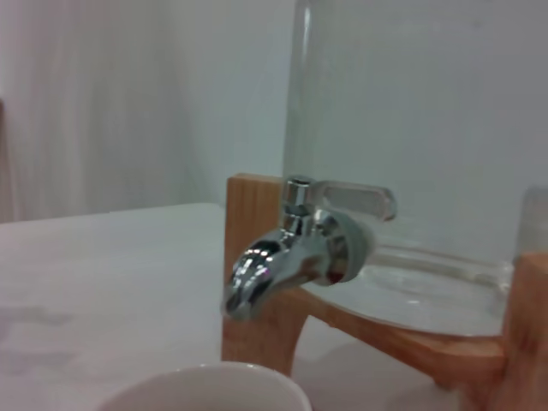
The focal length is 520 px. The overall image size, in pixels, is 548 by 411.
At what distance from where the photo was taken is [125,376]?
347 mm

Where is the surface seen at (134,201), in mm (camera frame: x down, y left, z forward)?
(-12, 275, 983)

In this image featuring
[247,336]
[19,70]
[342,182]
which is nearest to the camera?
[342,182]

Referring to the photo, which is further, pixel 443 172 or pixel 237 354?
pixel 237 354

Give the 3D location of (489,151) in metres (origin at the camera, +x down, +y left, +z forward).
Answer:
(-0.022, -0.081, 0.203)

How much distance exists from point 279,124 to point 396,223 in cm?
41.8

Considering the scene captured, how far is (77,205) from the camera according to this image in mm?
1253

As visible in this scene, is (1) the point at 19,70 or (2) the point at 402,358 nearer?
(2) the point at 402,358

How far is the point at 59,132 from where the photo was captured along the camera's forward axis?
1.289 metres

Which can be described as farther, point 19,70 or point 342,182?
point 19,70

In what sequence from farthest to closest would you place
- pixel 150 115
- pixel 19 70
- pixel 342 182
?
1. pixel 19 70
2. pixel 150 115
3. pixel 342 182

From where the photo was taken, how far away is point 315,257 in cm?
21.1

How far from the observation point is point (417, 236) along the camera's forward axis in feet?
0.710

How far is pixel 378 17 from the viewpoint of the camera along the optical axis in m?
0.196

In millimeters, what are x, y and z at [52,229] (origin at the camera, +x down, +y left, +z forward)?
(25, 265, 611)

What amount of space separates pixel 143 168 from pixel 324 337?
0.616 m

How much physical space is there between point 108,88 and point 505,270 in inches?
37.21

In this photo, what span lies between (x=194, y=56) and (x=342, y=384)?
0.546 metres

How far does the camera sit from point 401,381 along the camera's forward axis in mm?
365

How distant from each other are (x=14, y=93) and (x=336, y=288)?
164.9 centimetres

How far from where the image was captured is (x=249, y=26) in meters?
0.640

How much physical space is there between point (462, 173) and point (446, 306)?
0.189 ft

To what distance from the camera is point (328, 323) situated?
244 millimetres
